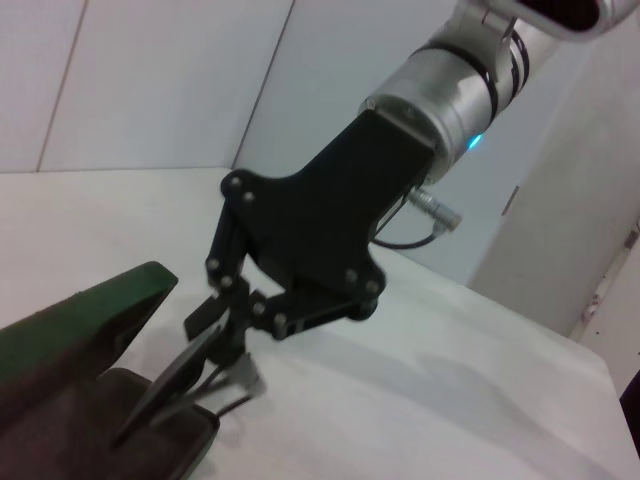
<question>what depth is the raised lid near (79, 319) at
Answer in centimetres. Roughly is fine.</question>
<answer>22 centimetres</answer>
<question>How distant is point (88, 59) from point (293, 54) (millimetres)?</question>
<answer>385 millimetres</answer>
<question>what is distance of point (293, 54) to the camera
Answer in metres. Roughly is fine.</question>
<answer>0.89 metres</answer>
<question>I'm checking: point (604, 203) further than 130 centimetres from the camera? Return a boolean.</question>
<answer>True</answer>
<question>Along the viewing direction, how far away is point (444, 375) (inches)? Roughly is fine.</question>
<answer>21 inches</answer>
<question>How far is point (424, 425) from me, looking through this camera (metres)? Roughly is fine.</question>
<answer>0.43 metres</answer>
